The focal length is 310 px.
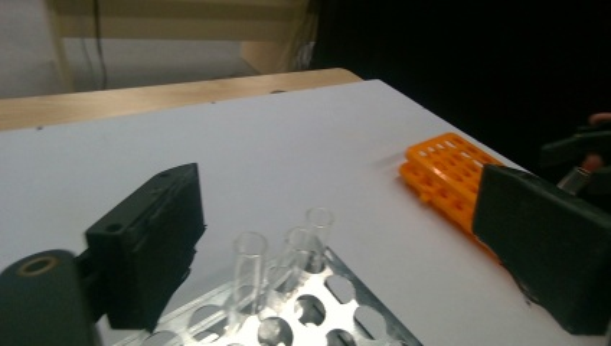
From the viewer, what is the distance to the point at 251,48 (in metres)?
2.214

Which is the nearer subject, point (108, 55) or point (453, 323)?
point (453, 323)

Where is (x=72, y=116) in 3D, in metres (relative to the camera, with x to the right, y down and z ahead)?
(-0.288, -0.071, 0.384)

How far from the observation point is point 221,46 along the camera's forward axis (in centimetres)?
238.7

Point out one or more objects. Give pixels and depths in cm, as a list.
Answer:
- orange rack [440,166]: 37.9 cm

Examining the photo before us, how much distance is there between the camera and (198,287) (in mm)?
239

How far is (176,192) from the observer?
0.079 m

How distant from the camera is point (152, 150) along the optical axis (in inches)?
13.55

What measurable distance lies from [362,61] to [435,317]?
56.13 inches

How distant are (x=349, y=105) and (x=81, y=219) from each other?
1.403ft

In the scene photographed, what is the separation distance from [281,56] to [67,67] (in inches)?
43.46

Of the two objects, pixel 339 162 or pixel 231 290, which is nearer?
pixel 231 290

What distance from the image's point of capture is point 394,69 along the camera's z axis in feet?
4.505

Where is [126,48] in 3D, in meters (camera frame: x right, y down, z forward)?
(-1.152, -0.801, 1.994)

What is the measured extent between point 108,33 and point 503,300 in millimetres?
1611

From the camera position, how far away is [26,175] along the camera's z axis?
0.916 ft

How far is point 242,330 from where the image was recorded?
15.2 cm

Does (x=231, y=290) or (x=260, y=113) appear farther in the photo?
(x=260, y=113)
